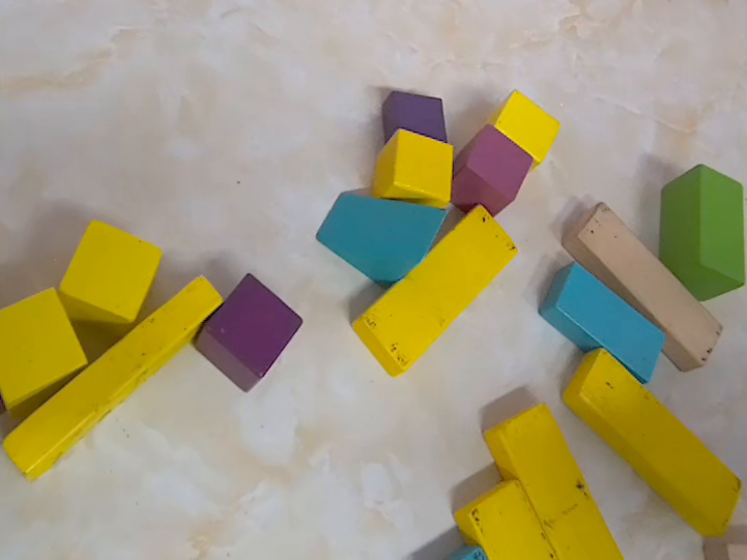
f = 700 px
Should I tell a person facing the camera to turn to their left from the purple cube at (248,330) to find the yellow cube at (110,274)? No.
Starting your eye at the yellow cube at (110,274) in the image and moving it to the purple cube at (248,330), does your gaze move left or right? Right.
